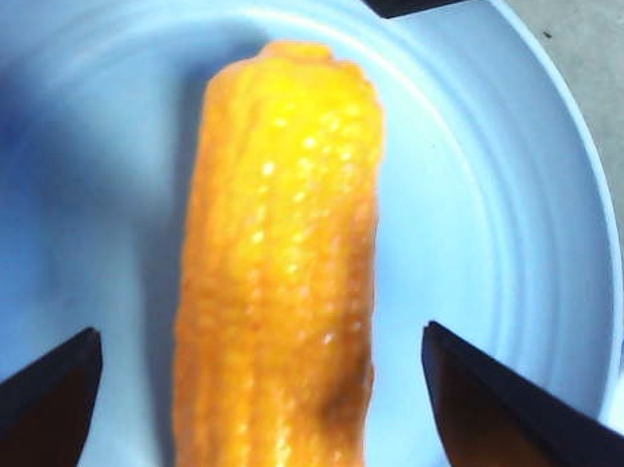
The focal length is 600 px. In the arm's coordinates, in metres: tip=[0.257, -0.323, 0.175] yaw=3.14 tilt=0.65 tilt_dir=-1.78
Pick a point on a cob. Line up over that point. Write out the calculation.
Cob: pixel (274, 304)
Spot straight below the gripper: (250, 345)
Error right in the image ≈ 0.005 m
Error up in the image ≈ 0.010 m
Image right, in the arm's axes = (cos(yaw), sin(yaw)) = (cos(3.14), sin(3.14)) = (-1.000, 0.002)
Image up, in the arm's axes = (-sin(yaw), cos(yaw)) = (-0.002, -1.000)
Move = error right × image right + error up × image up = 0.005 × (-1.000, 0.002) + 0.010 × (-0.002, -1.000) = (-0.005, -0.010) m
Goal = tip + move = (0.257, -0.323) + (-0.005, -0.010) = (0.252, -0.333) m
Length of the move = √((-0.005)² + (-0.010)²) = 0.011 m
Lined up before moving (within 0.02 m)? 0.011 < 0.02, so yes
